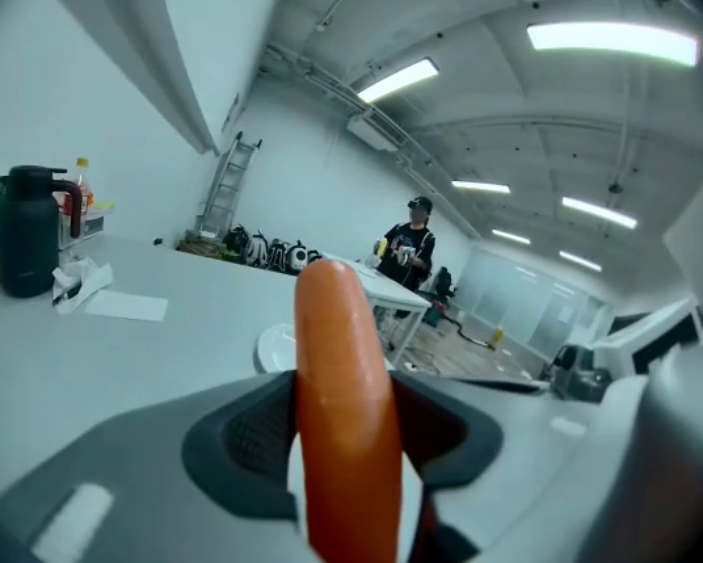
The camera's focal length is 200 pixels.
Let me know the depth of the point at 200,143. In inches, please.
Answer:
54.6
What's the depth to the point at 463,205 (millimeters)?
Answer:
4721
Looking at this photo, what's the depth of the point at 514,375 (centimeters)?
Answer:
245.2
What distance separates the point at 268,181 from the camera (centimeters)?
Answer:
266.2
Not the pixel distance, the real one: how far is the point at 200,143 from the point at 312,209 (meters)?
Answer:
1.989
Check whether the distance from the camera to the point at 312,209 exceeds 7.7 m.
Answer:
Nope.
